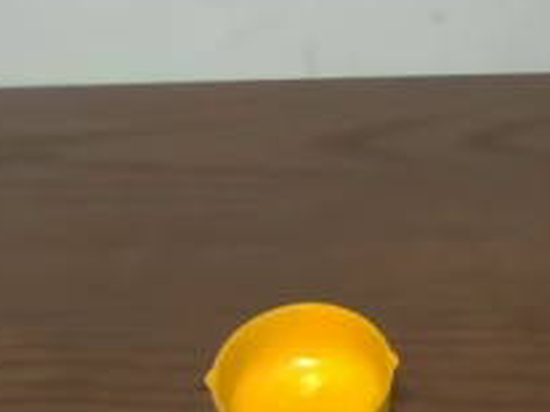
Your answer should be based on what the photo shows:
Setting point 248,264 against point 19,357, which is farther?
point 248,264

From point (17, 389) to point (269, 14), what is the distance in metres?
0.32

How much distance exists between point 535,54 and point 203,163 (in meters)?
0.25

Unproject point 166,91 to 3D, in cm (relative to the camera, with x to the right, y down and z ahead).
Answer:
(-7.1, -7.8, 61.7)

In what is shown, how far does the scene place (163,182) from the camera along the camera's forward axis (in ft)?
1.66

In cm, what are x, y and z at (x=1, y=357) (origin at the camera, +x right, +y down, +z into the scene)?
(-11.3, 6.4, 38.9)

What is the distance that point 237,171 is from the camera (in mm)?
507

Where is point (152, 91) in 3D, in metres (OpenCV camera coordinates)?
(-0.080, -0.078, 0.619)

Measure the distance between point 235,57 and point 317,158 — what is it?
141mm

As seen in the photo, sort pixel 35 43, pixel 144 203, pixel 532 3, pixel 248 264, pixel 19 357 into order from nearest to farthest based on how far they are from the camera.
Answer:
pixel 19 357
pixel 248 264
pixel 144 203
pixel 532 3
pixel 35 43

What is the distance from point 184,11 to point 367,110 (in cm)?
14.4

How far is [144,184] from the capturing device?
19.92 inches

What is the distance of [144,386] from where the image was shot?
0.36 meters

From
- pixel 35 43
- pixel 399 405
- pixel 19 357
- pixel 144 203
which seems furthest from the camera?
pixel 35 43

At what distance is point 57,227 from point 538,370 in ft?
0.86

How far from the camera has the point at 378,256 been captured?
1.375 feet

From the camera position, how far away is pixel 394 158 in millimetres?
501

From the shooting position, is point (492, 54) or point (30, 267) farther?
point (492, 54)

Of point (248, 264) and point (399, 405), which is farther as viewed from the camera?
point (248, 264)

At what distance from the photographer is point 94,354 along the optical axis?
1.247ft

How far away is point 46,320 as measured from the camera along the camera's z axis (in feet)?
1.34

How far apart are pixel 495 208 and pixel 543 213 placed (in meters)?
0.03

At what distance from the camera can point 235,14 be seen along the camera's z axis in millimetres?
602
